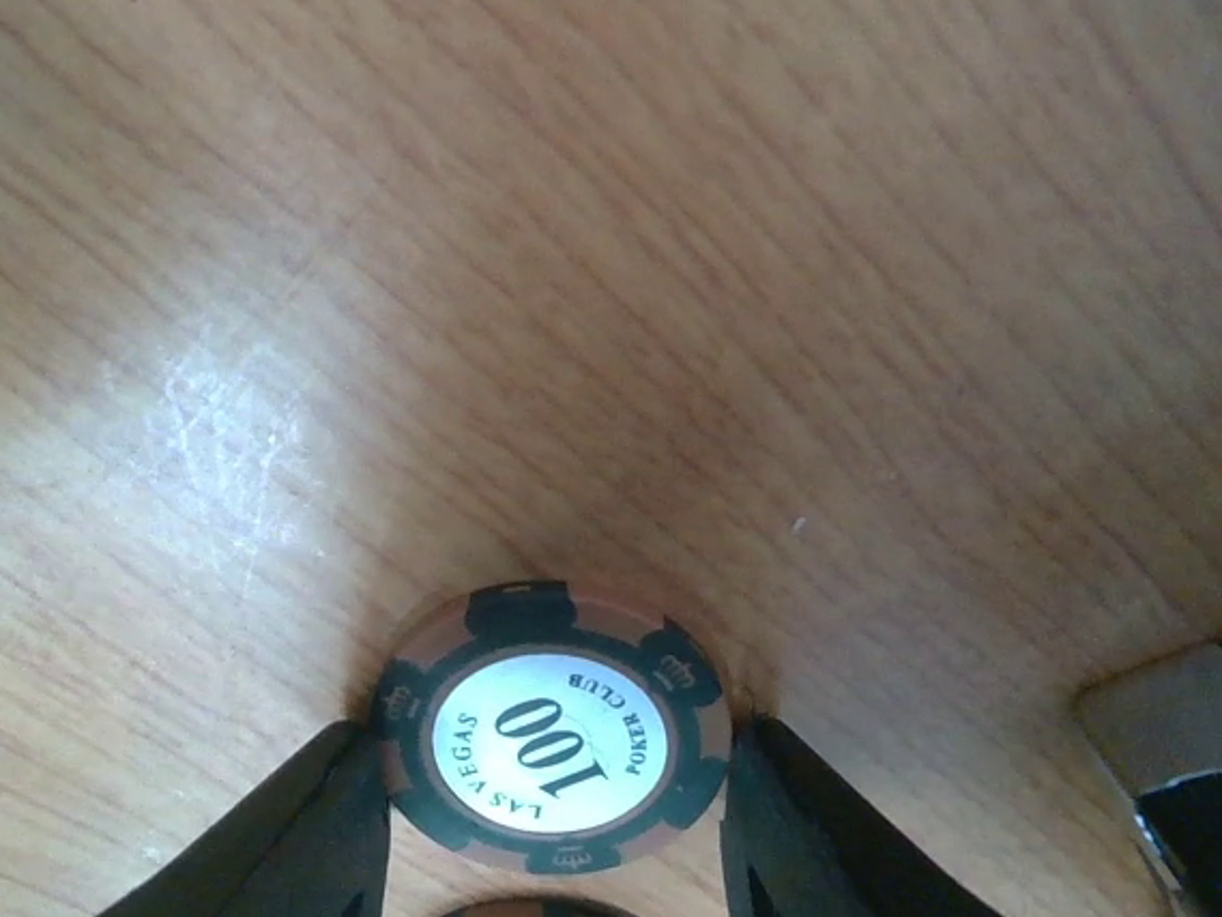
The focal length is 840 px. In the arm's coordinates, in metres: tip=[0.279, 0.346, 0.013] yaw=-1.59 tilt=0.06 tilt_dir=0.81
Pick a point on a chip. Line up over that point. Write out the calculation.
Chip: at (550, 716)
Spot straight below the gripper: (553, 760)
Gap right in the image: about 0.000 m
Gap up in the image: about 0.010 m
Image right, in the arm's axes = (cos(yaw), sin(yaw)) = (cos(-1.59), sin(-1.59)) = (-0.019, -1.000)
Image up, in the arm's axes = (-sin(yaw), cos(yaw)) = (1.000, -0.019)
Move = gap right * image right + gap up * image up = 0.000 * (-0.019, -1.000) + 0.010 * (1.000, -0.019) = (0.010, 0.000) m
New position = tip + move = (0.279, 0.346) + (0.010, 0.000) = (0.289, 0.346) m
Distance to move = sqrt(0.010^2 + 0.000^2) = 0.010 m
Lined up before the move (within 0.02 m)? 0.010 < 0.02, so yes
